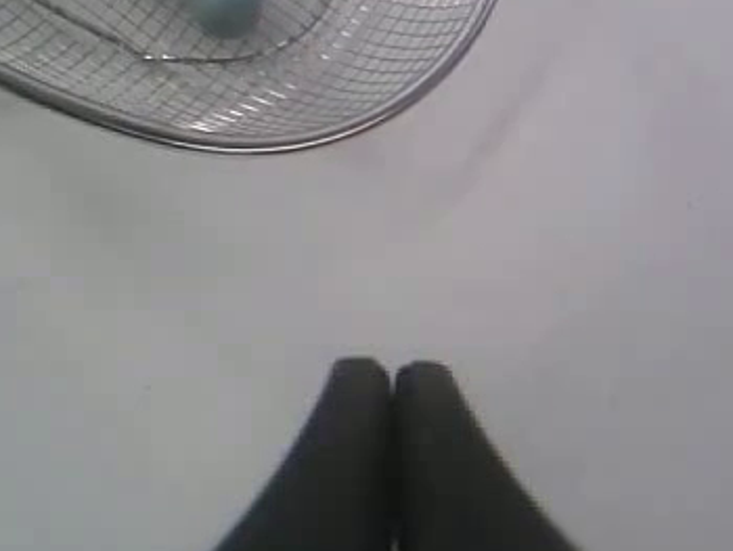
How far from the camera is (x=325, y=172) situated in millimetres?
375

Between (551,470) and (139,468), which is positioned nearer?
(139,468)

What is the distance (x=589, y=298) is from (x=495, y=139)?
7.1 centimetres

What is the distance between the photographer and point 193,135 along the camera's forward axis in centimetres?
29.1

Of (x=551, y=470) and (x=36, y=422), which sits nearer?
(x=36, y=422)

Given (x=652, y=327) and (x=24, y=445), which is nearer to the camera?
(x=24, y=445)

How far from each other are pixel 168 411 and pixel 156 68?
0.388 feet

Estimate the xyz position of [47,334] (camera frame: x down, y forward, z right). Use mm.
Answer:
(19, 342, -104)

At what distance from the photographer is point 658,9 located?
16.62 inches

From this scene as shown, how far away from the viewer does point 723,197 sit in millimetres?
419

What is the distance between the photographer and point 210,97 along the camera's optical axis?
0.356 m

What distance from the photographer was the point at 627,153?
40.9cm

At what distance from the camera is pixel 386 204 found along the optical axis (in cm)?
38.0

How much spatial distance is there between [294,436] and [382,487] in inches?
10.56

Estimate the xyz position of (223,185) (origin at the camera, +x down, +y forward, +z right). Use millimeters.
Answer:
(-32, 364, -51)

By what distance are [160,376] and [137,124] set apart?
10.1 cm

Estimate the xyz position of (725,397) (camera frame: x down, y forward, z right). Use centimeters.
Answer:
(4.7, 40.7, 13.9)

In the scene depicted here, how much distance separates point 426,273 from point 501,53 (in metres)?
0.094

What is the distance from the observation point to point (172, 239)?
0.357 m

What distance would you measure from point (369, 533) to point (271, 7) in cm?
31.1

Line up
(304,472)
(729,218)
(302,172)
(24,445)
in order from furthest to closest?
(729,218)
(302,172)
(24,445)
(304,472)

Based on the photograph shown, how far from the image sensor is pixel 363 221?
376 mm

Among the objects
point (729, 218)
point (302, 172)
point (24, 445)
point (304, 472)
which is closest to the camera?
point (304, 472)
